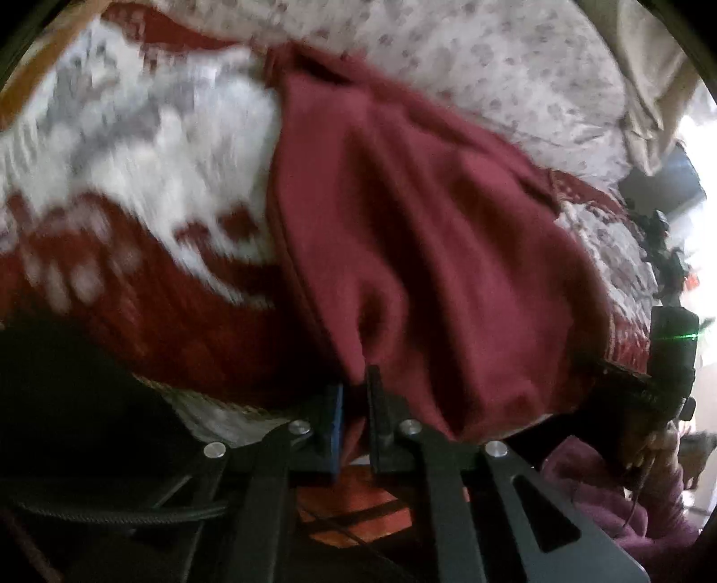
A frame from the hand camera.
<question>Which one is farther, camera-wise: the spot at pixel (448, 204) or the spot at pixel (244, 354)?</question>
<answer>the spot at pixel (448, 204)</answer>
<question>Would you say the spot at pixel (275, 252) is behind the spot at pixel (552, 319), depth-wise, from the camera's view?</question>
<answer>no</answer>
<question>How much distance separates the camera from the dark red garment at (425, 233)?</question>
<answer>~15.4 cm</answer>
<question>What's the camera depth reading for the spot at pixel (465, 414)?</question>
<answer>~13.2 cm</answer>
